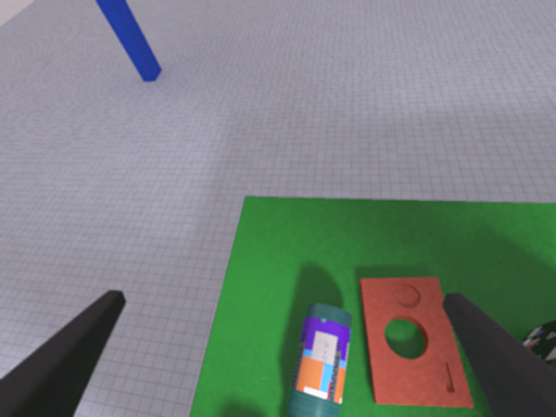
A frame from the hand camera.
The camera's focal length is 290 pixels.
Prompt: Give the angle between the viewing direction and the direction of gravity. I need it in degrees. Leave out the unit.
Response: 35

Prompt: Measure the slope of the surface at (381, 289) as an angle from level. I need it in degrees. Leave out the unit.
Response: 0

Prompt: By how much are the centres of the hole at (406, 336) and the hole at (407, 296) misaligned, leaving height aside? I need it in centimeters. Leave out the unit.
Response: 4.4

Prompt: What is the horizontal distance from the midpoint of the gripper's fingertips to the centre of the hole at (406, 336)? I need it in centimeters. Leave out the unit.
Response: 9.9

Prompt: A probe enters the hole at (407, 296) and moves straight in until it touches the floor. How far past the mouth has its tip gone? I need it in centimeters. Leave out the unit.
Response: 0.5

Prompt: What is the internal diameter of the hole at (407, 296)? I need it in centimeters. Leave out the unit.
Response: 2.8

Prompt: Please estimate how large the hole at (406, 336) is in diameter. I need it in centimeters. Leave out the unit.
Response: 4.4

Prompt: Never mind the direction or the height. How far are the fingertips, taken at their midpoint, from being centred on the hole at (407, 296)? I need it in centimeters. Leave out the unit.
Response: 12.9

